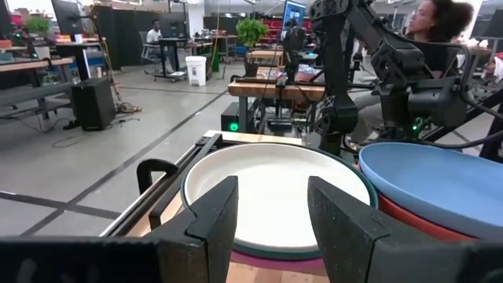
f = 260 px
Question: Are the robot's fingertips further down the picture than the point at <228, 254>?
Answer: No.

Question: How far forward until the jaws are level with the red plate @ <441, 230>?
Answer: 7.7 cm along the approach axis.

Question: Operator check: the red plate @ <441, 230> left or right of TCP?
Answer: Right, as far as I can tell.

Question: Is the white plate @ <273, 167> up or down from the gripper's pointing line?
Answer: It's down.

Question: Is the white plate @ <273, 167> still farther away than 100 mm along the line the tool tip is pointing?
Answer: Yes

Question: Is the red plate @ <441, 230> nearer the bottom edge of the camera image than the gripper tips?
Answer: Yes.

